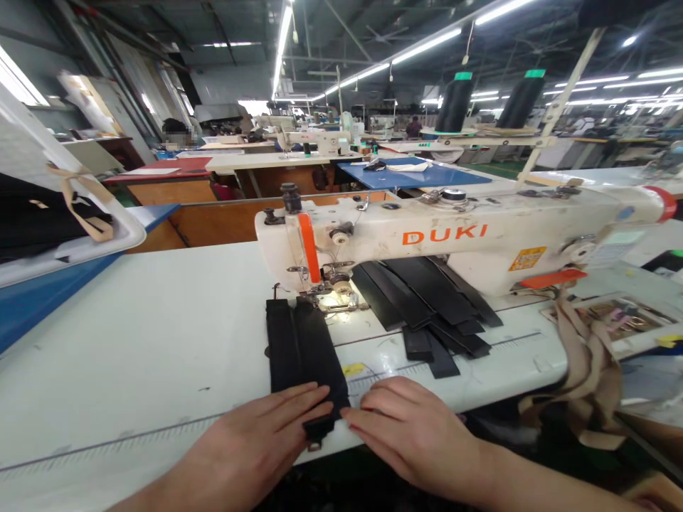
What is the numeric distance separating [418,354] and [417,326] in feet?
0.150

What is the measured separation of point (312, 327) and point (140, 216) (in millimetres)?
1733

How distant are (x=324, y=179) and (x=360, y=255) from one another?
5.973 ft

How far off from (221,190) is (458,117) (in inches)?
59.89

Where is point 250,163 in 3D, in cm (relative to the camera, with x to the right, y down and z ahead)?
(-63.4, -86.6, 163.5)

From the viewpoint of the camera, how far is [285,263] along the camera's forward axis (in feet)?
0.817

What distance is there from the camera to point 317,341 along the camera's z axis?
0.319m

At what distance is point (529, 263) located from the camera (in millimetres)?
325

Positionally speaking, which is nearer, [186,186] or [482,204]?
[482,204]

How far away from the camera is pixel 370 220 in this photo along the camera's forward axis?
9.23 inches

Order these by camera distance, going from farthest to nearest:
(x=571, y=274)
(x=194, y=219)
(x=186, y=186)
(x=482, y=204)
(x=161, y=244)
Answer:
(x=186, y=186), (x=194, y=219), (x=161, y=244), (x=571, y=274), (x=482, y=204)

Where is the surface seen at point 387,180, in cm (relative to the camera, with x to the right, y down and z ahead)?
(26.9, -58.4, 130.6)

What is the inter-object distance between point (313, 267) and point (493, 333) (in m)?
0.295

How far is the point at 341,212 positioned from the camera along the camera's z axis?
24.5 cm

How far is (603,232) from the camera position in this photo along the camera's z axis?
0.291 meters

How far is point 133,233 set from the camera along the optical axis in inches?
21.74

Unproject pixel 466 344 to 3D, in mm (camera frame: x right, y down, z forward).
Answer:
(162, 152, 289)

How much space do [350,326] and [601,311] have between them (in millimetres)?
415

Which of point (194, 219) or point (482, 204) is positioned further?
point (194, 219)

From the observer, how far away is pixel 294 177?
6.376 feet

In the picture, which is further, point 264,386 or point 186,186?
point 186,186

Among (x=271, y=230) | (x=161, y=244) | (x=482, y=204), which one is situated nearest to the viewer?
(x=271, y=230)

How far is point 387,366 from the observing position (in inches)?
11.28
